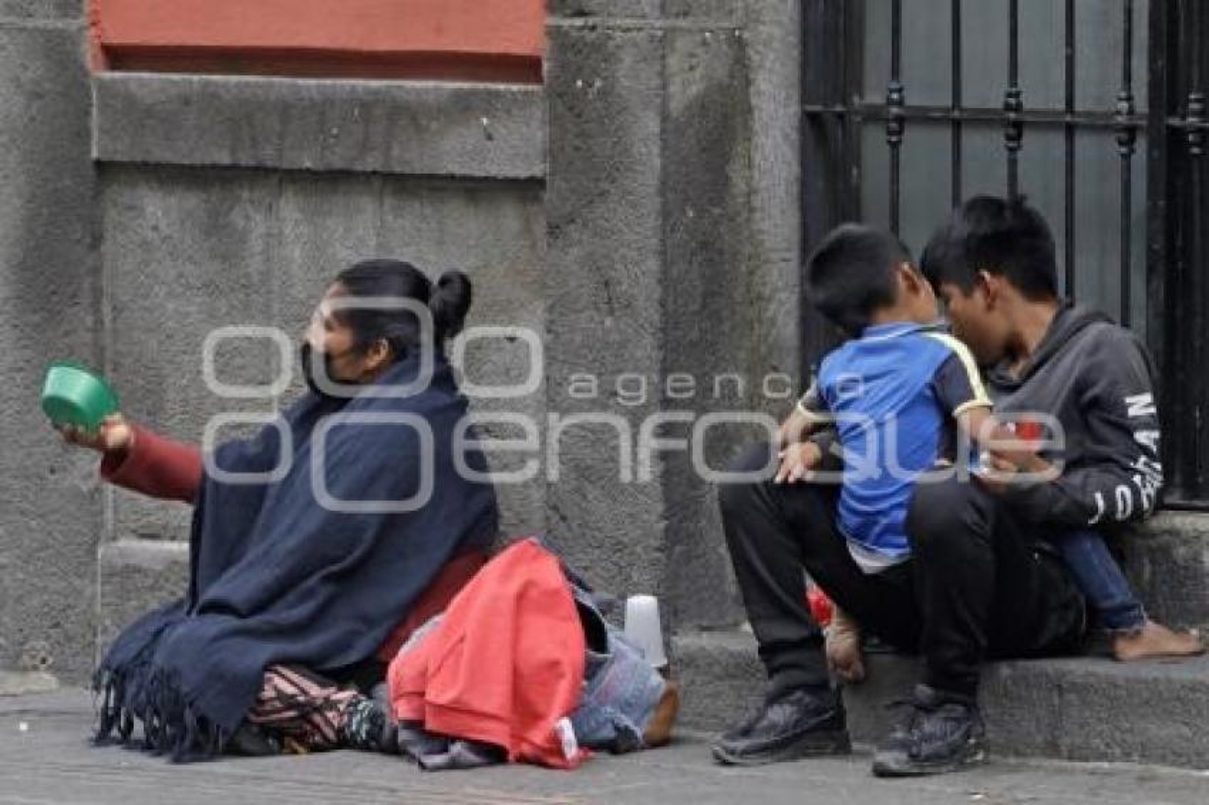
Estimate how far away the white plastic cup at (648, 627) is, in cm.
1429.7
